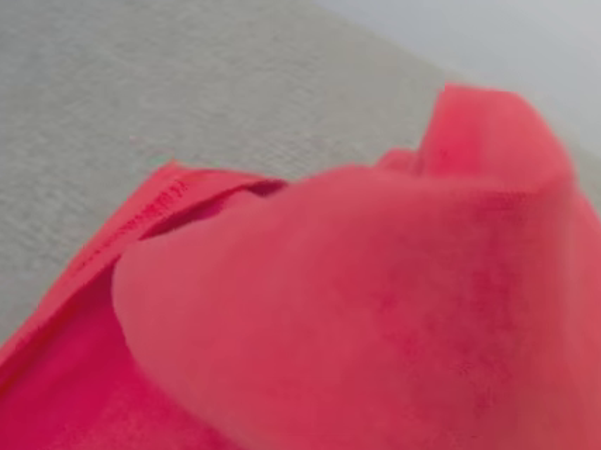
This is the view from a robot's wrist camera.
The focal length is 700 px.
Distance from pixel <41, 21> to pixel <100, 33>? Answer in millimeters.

About 25 mm apart.

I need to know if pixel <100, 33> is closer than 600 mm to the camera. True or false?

True

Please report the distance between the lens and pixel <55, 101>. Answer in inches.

Somewhere near 13.6 in.

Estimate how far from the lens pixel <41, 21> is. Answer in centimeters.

The camera is 38.3 cm from pixel <41, 21>.

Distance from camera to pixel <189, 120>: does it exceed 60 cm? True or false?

False

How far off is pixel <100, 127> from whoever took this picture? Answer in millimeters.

Around 337 mm.

